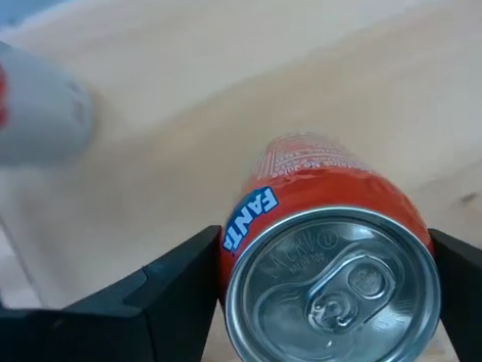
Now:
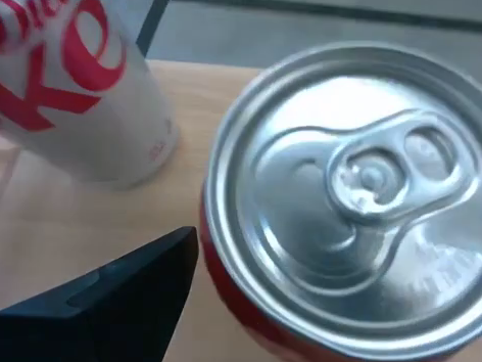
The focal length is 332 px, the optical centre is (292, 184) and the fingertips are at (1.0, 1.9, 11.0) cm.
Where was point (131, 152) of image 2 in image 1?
[62, 127]
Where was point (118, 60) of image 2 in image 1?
out of view
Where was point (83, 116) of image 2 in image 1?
[9, 126]
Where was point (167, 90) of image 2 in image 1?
[43, 52]
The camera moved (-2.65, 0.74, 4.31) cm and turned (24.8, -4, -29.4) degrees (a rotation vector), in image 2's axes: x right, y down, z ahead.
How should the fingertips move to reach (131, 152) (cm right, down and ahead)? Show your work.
In image 1: (62, 127)
Lens distortion: small, but the point shifts too little to triangulate reliably
Depth by eye ≈ 15.4 cm
Right of the camera = (x − centre x) × depth ÷ focal length = (131 − 292) × 15.4 ÷ 332 = -7.5 cm
Down from the camera = (y − centre y) × depth ÷ focal length = (152 − 184) × 15.4 ÷ 332 = -1.5 cm
From the fingertips = (right, down, depth) − fingertips = (-7.5, -1.5, 15.4) − (1.0, 1.9, 11.0) = (-8.5, -3.4, 4.4) cm
Between the fingers? no
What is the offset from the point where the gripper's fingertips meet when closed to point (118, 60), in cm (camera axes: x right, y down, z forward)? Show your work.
In image 1: out of view, so can't triangulate
Depth by eye ≈ 12.1 cm
Right of the camera = (x − centre x) × depth ÷ focal length = (118 − 292) × 12.1 ÷ 332 = -6.3 cm
Down from the camera = (y − centre y) × depth ÷ focal length = (60 − 184) × 12.1 ÷ 332 = -4.5 cm
From the fingertips = (right, down, depth) − fingertips = (-6.3, -4.5, 12.1) − (1.0, 1.9, 11.0) = (-7.3, -6.4, 1.1) cm
Between the fingers? no
